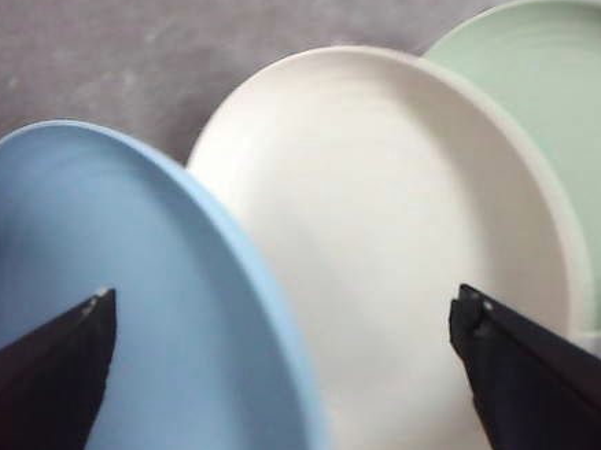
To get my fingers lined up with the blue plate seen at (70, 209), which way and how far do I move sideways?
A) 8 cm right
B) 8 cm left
B)

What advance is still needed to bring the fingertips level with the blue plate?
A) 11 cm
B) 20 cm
A)

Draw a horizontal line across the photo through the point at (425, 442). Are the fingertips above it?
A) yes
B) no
A)

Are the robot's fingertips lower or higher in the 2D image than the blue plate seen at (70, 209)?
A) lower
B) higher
A)

